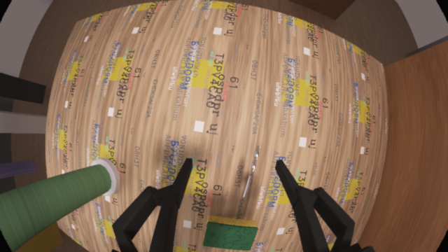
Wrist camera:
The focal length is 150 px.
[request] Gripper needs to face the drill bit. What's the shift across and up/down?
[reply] Slide 39 millimetres right and 102 millimetres down.
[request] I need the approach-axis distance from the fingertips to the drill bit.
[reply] Approx. 117 millimetres.
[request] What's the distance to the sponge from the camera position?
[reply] 245 millimetres.
